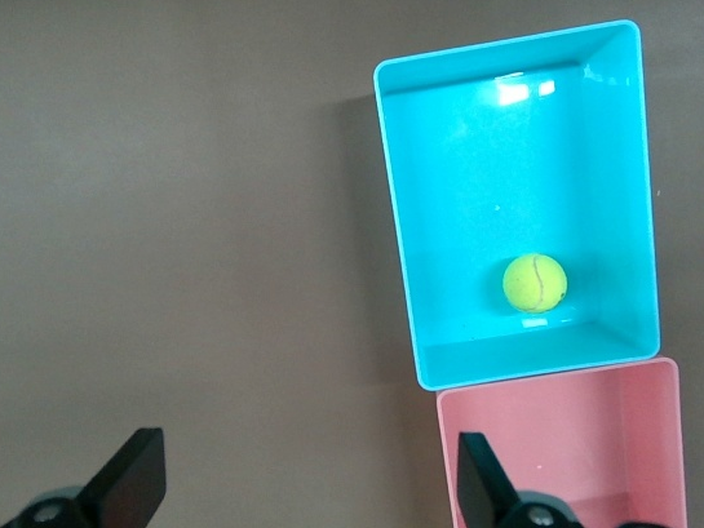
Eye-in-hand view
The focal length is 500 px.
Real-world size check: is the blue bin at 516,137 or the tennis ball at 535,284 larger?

The blue bin

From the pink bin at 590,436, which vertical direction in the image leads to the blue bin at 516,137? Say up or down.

Up

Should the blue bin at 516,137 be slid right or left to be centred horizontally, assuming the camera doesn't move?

Left

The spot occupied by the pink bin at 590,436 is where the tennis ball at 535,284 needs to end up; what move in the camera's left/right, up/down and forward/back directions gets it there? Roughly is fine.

4 inches to the right, 7 inches down, 3 inches forward

